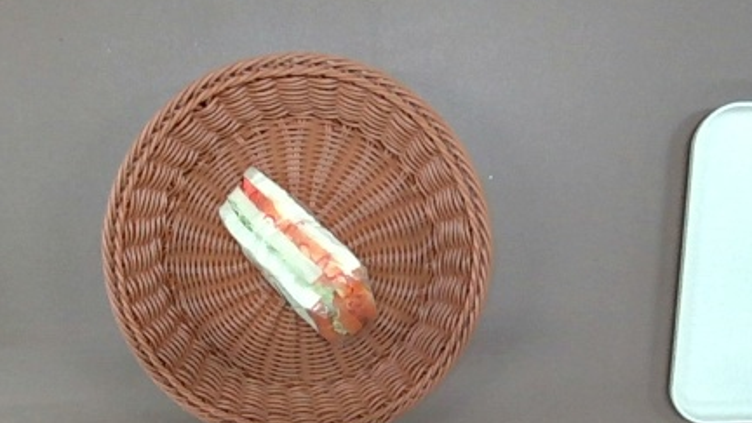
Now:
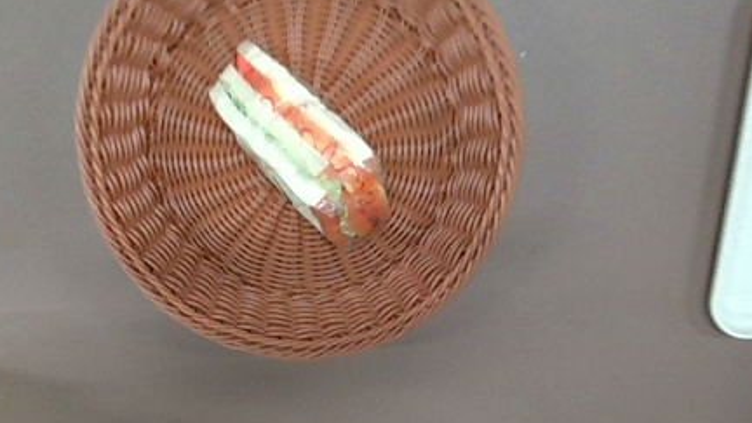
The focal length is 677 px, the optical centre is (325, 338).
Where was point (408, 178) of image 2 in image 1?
[393, 282]
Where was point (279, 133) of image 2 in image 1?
[279, 246]
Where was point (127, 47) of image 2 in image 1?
[150, 173]
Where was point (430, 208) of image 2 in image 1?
[414, 308]
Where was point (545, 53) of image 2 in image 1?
[510, 176]
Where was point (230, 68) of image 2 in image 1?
[237, 190]
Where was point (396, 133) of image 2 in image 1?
[382, 244]
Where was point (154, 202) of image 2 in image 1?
[167, 304]
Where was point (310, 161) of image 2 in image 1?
[307, 270]
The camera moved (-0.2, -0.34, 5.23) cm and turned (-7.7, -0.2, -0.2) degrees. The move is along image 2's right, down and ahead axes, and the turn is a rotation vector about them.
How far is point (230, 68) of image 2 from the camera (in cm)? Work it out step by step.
Same point in image 1: (237, 190)
Lens distortion: small
With the camera's turn undone = (237, 190) rotated by (7.7, 0.2, 0.2) degrees = (237, 91)
Disparity in y = 91 - 68 = 23 px
Pixels from centre = 91 - 338 = -247 px
Depth = (focal length × move down - pixels from centre × move ahead) / disparity = (677 × (-0.34) - (-247) × 5.23) / 23 = (-230.18 - (-1291.81)) / 23 = 1061.63 / 23 = 46.2 cm
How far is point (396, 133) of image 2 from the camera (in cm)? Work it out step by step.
Same point in image 1: (382, 244)
Lens distortion: small
With the camera's turn undone = (382, 244) rotated by (7.7, 0.2, 0.2) degrees = (387, 149)
Disparity in y = 149 - 133 = 16 px
Pixels from centre = 149 - 338 = -189 px
Depth = (focal length × move down - pixels from centre × move ahead) / disparity = (677 × (-0.34) - (-189) × 5.23) / 16 = (-230.18 - (-988.47)) / 16 = 758.29 / 16 = 47.4 cm
